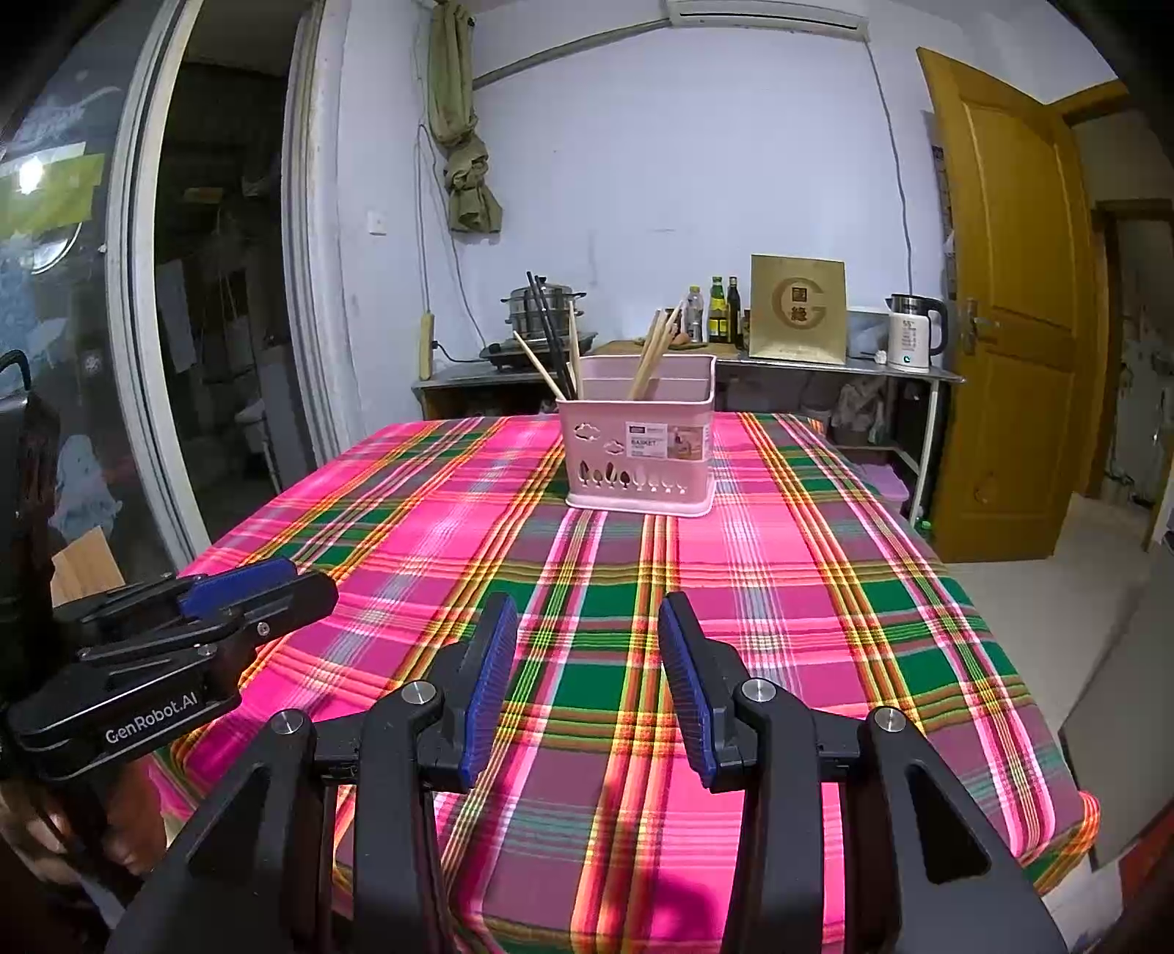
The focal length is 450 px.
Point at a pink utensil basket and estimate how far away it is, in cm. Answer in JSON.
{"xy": [633, 455], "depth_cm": 41.7}
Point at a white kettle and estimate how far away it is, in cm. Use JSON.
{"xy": [910, 349], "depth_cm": 103.5}
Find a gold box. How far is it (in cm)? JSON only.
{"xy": [797, 296], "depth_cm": 109.4}
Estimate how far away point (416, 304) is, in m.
1.421
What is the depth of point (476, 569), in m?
0.361
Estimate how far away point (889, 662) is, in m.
0.217
